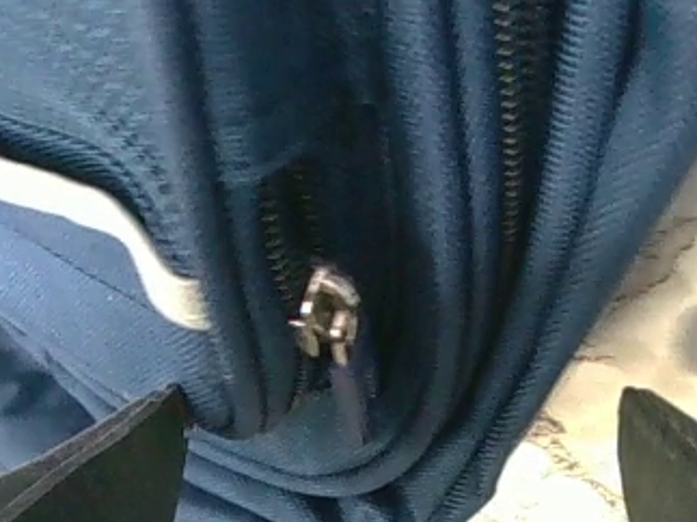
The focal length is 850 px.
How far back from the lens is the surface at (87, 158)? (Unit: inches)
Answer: Depth: 5.1 in.
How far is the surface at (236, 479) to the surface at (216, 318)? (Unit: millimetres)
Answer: That's roughly 56 mm.
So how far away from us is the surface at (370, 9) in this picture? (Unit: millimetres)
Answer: About 107 mm from the camera.
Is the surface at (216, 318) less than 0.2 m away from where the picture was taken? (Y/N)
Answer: Y
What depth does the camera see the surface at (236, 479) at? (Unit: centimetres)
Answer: It's roughly 17.0 cm from the lens.
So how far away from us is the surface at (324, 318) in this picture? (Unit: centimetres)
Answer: That's 13.0 cm.
